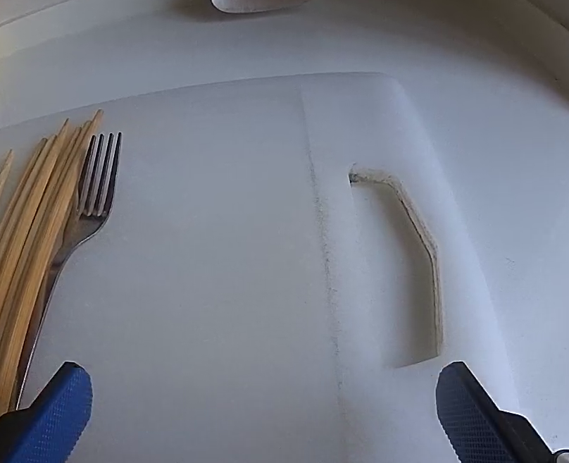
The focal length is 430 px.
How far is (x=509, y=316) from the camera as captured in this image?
0.493ft

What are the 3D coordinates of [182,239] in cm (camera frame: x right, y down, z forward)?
(-4.2, 0.3, 17.6)

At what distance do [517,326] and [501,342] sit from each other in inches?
0.59

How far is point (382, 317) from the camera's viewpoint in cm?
14.9

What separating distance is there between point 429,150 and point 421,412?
5.04 inches

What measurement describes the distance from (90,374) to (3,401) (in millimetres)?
35

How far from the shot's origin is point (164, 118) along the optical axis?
0.236m

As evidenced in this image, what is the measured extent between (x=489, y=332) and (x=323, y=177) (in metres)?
0.098

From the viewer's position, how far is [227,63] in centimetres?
29.2

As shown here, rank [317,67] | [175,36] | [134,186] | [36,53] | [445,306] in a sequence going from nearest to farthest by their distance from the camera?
[445,306] < [134,186] < [317,67] < [175,36] < [36,53]

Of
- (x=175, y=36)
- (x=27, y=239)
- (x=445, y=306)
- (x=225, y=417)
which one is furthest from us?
(x=175, y=36)

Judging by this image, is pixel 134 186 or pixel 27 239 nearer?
pixel 27 239

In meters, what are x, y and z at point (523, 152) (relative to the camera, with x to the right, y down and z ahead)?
(0.134, -0.046, 0.213)

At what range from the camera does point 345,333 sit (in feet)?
0.476

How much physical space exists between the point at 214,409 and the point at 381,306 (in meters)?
0.069

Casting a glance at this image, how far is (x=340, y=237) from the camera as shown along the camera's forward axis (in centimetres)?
17.2

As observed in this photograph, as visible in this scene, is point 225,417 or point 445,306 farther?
point 445,306

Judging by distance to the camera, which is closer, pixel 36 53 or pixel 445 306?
pixel 445 306

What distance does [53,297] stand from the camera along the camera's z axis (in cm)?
16.1

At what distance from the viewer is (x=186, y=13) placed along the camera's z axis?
0.377 metres

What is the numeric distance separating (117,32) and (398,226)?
346 millimetres

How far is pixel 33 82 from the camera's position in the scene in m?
0.326

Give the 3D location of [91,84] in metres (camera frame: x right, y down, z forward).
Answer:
(-0.148, -0.117, 0.300)
